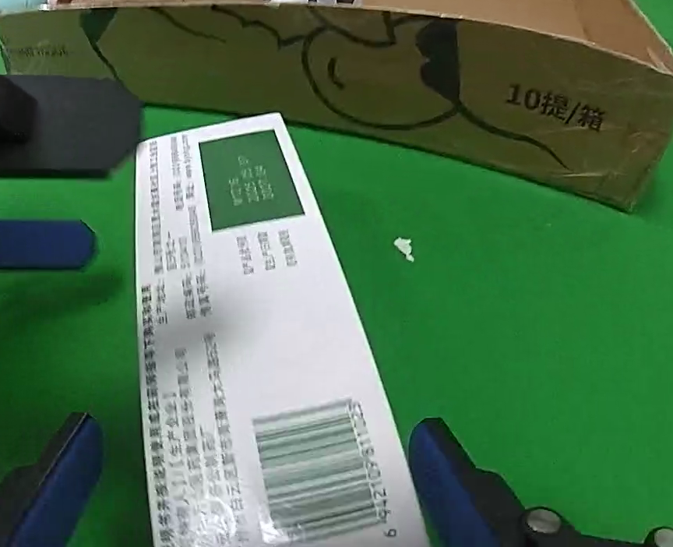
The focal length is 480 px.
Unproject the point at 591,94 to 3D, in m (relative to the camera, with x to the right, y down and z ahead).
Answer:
(0.119, -0.080, 0.186)

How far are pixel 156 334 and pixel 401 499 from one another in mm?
78

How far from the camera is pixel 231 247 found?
0.471 feet

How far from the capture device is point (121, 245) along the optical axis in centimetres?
20.3

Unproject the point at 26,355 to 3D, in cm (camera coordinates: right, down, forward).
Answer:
(-12.7, 3.4, 16.6)

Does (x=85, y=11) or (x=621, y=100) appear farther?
(x=85, y=11)

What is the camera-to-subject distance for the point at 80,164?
0.076 m

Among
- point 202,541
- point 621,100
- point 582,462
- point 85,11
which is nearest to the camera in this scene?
point 202,541

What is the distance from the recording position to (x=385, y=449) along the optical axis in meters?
0.107

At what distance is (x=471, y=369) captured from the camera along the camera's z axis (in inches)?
6.58

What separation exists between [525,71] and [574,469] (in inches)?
6.36

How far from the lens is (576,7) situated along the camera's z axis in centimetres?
39.1

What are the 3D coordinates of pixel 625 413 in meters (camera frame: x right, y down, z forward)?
(0.114, 0.051, 0.156)

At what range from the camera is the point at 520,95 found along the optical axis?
0.199 metres

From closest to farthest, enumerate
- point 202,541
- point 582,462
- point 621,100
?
point 202,541
point 582,462
point 621,100

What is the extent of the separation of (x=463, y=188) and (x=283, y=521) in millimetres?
177

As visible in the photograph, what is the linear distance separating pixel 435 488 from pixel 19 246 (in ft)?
0.514

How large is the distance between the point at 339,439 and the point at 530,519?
0.049 m

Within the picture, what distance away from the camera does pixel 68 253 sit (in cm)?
15.7

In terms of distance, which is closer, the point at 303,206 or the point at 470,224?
the point at 303,206

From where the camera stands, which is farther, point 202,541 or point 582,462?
point 582,462

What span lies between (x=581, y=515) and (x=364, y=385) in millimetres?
96

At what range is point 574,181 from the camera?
0.221 meters
